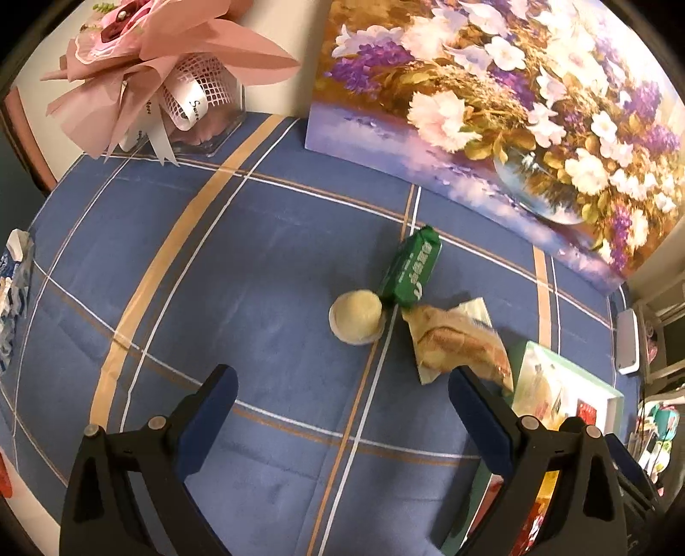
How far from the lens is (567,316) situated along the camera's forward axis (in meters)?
0.268

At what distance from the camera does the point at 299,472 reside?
0.169m

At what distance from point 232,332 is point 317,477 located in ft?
0.455

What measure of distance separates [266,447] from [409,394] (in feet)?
0.411

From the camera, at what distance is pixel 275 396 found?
0.629ft

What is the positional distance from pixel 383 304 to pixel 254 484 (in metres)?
0.193

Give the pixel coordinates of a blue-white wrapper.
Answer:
(15, 282)

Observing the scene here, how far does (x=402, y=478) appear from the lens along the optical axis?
0.579 ft

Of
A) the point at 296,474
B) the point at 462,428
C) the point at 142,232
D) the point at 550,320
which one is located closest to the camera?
the point at 296,474

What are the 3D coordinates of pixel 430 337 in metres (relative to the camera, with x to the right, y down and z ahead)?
(0.060, 0.030, 0.169)

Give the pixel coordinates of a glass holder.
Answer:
(222,127)

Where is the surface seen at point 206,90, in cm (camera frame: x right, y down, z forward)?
(-12.7, -19.1, 16.7)

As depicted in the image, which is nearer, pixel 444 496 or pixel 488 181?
pixel 444 496

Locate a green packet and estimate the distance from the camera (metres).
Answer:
(412, 267), 0.207 metres

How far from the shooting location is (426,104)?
0.718 ft

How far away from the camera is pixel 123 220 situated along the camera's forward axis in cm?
22.8

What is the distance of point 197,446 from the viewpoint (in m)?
0.064

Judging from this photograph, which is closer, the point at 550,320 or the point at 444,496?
the point at 444,496

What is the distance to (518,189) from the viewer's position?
25.6 cm

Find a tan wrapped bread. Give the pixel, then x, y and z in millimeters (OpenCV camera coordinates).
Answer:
[460, 345], at (83, 37, 167)

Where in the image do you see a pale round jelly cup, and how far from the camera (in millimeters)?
(356, 316), 195 millimeters

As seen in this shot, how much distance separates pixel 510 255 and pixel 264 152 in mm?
343
